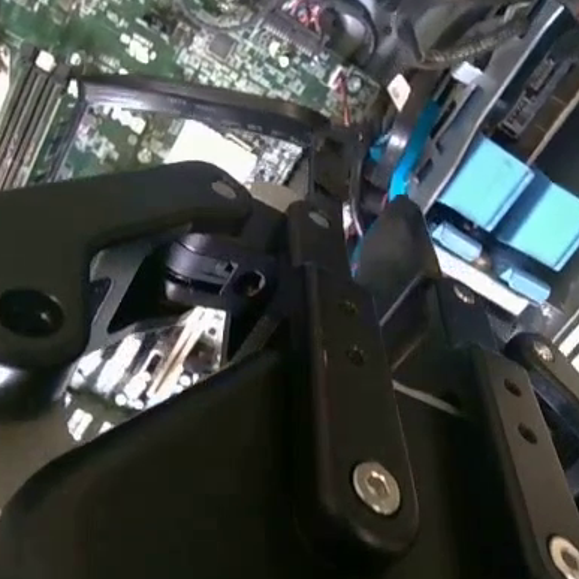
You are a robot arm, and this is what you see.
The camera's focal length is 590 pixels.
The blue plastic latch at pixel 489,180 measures 22 mm across.
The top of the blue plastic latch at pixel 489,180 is 146 mm above the table.
